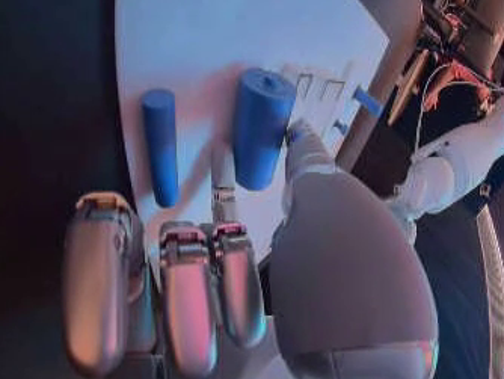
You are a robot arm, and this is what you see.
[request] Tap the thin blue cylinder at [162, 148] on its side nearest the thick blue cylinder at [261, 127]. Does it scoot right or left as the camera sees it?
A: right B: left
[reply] B
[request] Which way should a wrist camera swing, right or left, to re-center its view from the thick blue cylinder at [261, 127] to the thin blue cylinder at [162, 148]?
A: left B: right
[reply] A
